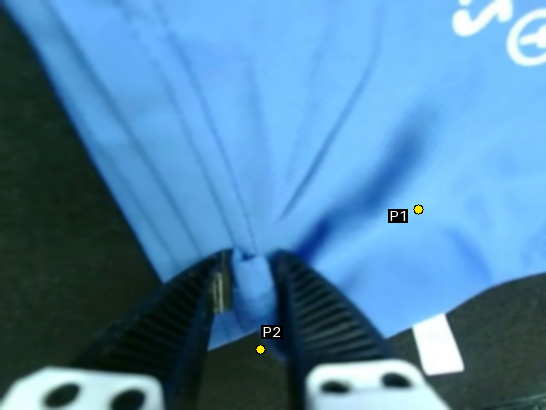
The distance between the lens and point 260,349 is 165 millimetres.
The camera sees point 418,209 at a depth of 137 millimetres.
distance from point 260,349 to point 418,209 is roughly 88 millimetres
